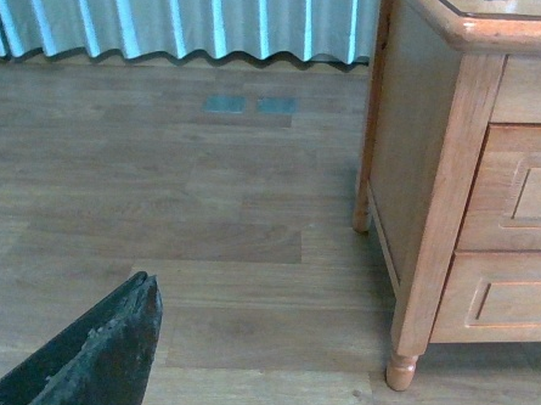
Please tell me the depth of the wood-plank floor near (158, 200) as seen from the camera. (Unit: centimeters) Answer: about 108.8 cm
What distance separates point (167, 209) from the camera? (Unit: centimeters) Answer: about 105.6 cm
Estimate the true distance between point (167, 209) and point (461, 31). (Unit: centimeters) Answer: about 79.7 cm
For this image, is point (297, 223) less than 200 cm away from the camera? Answer: yep
How far apart, point to point, are the wood-plank floor near (158, 200) and point (209, 100)? (Unit: centimeters) Answer: about 59.7 cm
Of the two, point (63, 1) and point (471, 335), which one is farther back? Answer: point (63, 1)
Depth of point (305, 206) from the viewer? (Unit: centimeters) Answer: about 106.7 cm
